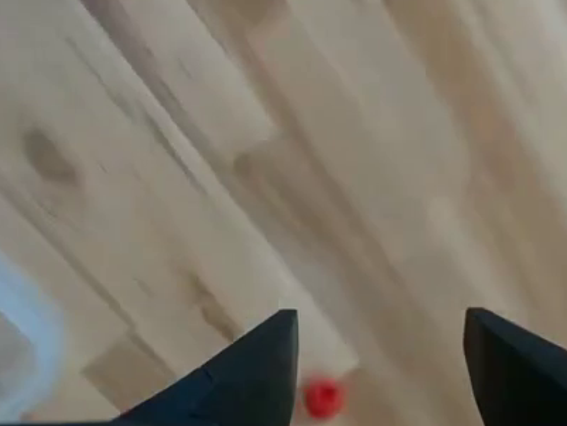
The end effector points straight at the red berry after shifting 0.021 metres left and 0.141 metres down.
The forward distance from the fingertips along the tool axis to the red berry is 0.152 metres.
